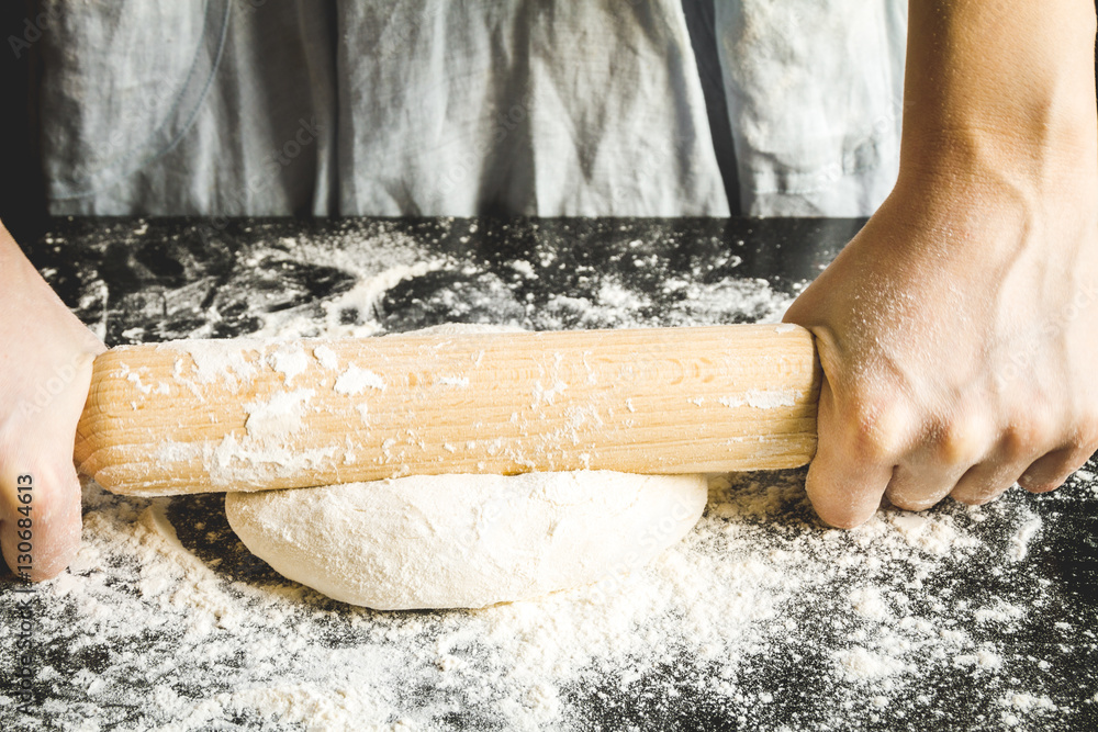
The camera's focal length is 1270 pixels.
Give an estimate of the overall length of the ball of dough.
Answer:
about 5.9 inches
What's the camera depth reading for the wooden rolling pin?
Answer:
about 16.5 inches
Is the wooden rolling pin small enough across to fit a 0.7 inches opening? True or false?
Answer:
false
